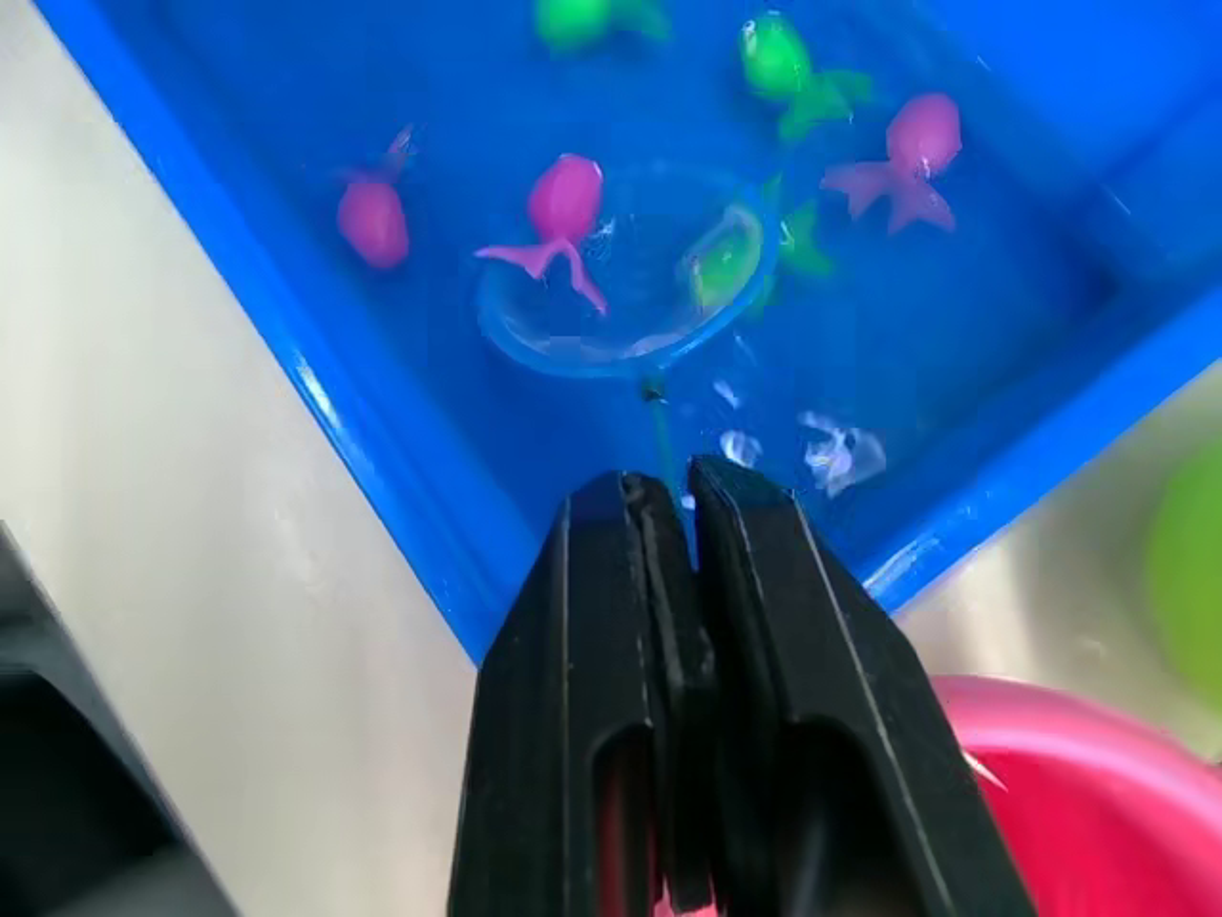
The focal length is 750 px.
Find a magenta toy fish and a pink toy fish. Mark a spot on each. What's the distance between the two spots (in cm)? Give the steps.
Magenta toy fish: pixel (371, 218), depth ~ 19.2 cm
Pink toy fish: pixel (566, 195), depth ~ 19.6 cm
Difference in the image plane ~ 5.0 cm
Depth difference = 19.6 - 19.2 = 0.4 cm
Distance = sqrt(difference in the image plane**2 + depth difference**2) = sqrt(5.0**2 + 0.4**2) = 5.0 cm
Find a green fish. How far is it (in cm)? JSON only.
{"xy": [778, 67], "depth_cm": 20.4}
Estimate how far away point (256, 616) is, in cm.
21.5
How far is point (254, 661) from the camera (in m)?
0.212
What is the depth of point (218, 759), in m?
0.208
